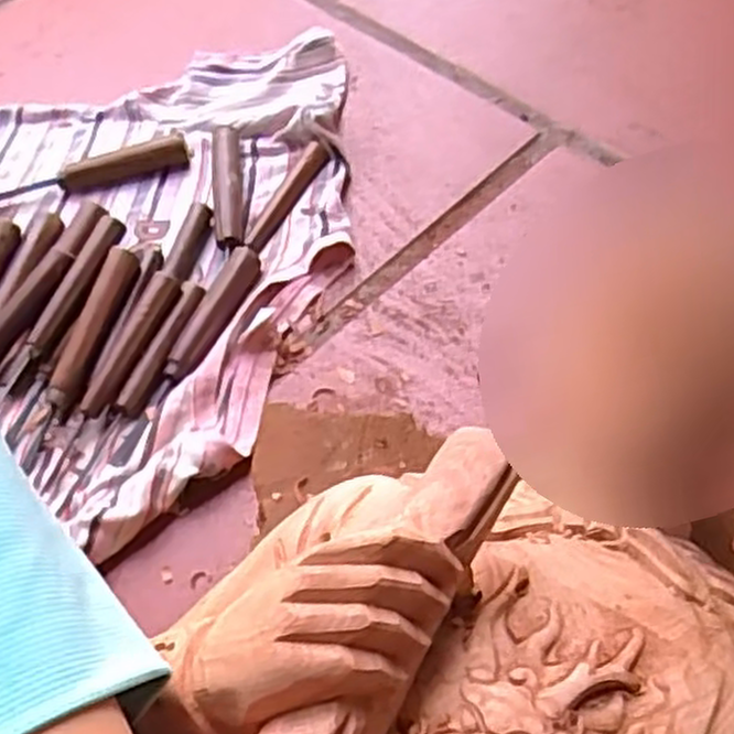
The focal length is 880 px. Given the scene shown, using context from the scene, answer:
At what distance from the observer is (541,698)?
21.2 centimetres

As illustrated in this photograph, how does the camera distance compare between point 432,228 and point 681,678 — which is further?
point 432,228

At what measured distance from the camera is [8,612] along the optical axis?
17.9 cm

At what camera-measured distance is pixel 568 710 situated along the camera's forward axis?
0.212 m

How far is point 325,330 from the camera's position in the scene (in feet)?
2.002

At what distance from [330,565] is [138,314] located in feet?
1.380

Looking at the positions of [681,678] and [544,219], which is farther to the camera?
[544,219]

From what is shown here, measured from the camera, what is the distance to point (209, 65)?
0.769 meters

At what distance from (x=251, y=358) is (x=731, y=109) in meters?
0.411

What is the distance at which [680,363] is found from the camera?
55.6 centimetres

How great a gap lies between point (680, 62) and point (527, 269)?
0.272 m

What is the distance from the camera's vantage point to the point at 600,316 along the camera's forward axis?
23.05 inches

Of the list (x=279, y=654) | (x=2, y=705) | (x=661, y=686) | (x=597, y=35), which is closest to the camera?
(x=2, y=705)

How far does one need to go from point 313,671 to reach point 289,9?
2.491ft

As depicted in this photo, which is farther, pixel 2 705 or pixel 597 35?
pixel 597 35

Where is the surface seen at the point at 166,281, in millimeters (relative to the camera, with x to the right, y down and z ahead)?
(-136, -58, 602)

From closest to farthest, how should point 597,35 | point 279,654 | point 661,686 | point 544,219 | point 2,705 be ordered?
point 2,705 → point 279,654 → point 661,686 → point 544,219 → point 597,35

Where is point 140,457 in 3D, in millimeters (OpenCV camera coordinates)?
(-140, 56, 544)

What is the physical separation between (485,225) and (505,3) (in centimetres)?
29.7

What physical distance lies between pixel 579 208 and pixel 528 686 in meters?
0.463

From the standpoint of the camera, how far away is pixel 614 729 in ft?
0.709

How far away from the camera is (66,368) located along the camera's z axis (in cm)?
58.6

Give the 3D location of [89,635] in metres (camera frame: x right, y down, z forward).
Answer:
(-0.061, 0.059, 0.193)
